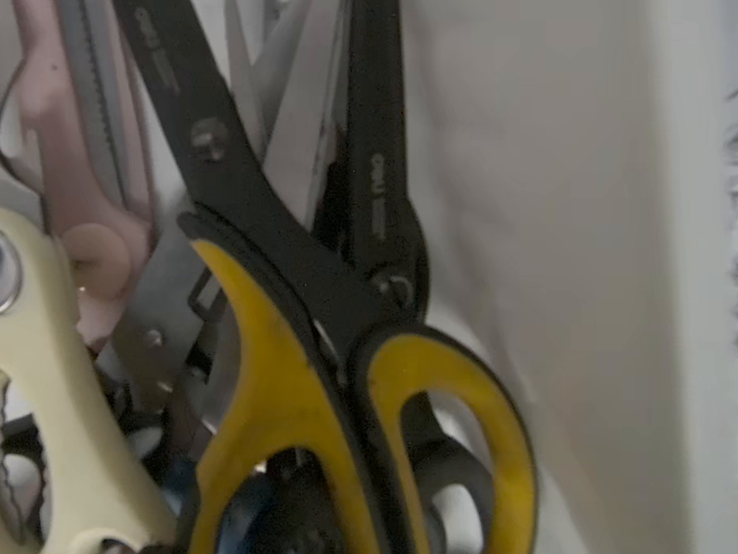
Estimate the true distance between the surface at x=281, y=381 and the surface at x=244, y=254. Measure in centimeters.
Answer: 2.1
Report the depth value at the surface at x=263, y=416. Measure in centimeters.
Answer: 8.9
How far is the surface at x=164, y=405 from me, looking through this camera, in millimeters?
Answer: 112
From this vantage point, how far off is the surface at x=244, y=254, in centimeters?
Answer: 8.9
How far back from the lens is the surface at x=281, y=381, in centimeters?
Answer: 9.0
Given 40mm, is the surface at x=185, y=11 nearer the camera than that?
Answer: No.
